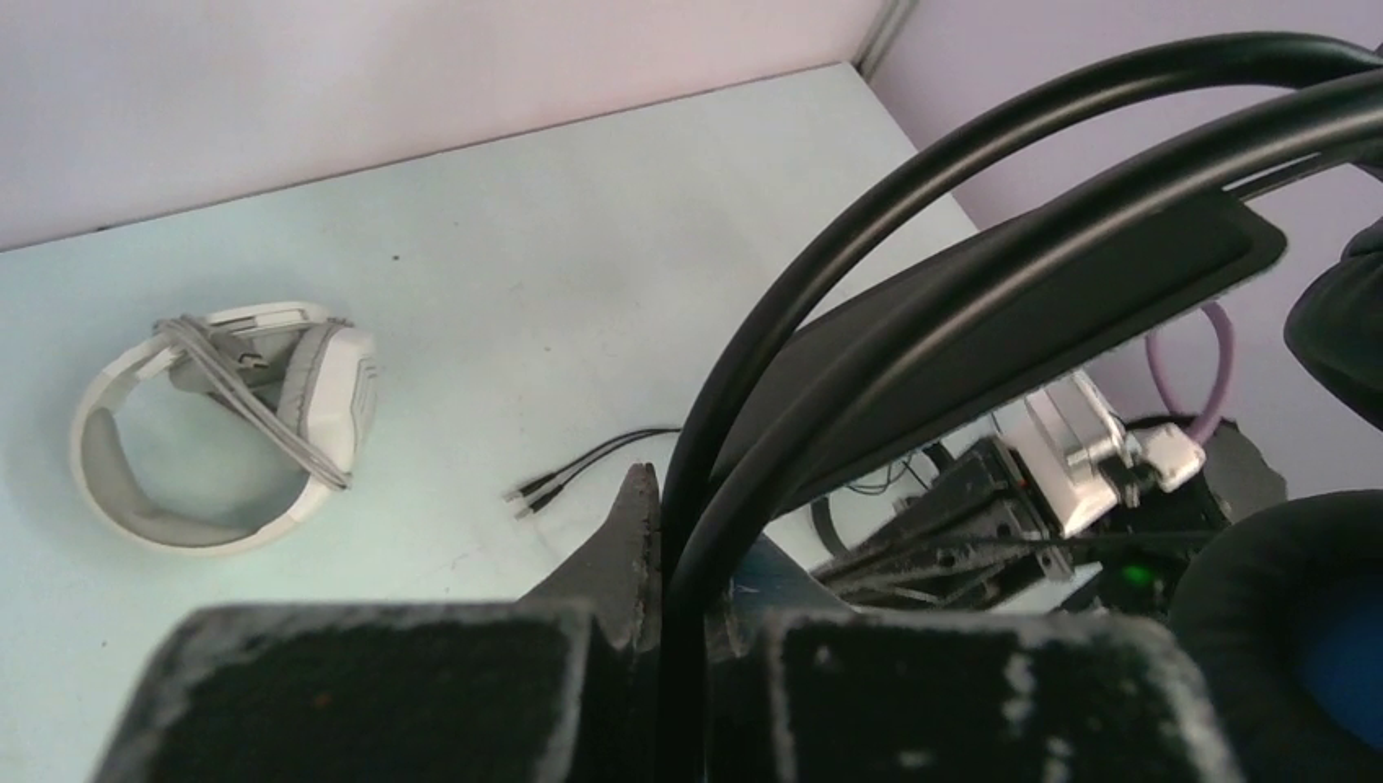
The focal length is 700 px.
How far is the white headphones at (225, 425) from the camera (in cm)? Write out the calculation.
True span ~ 16.7 cm
Edges: (208, 316), (246, 548)
Span in the image = sqrt((246 - 208)**2 + (548 - 316)**2) = 235 px
Depth = focal length * true span / span in the image = 700 * 16.7 / 235 = 49.7 cm
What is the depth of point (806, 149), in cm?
87.9
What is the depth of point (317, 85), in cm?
59.3
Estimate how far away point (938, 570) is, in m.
0.36
